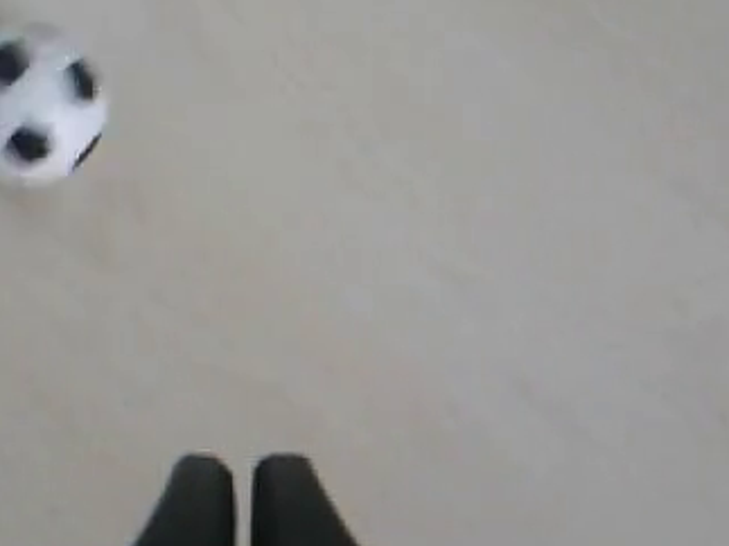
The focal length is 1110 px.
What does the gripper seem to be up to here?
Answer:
Possibly approaching a ball
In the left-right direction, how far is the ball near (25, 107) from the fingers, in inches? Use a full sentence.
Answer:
The left/right gap between the gripper fingers and the ball near (25, 107) measures 2.1 inches to the left.
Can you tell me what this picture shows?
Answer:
A blurry view of a plain beige-grey surface with a black and white ball in the upper left corner and two dark gripper fingers at the bottom.
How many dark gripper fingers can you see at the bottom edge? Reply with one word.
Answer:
Two
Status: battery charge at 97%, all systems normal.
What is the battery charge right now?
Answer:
The battery charge is at 97%.
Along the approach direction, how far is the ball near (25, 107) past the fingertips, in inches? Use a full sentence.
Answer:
Ignoring sideways offset, the ball near (25, 107) is ahead of the fingertips along the gripper's pointing direction by 6.1 inches.
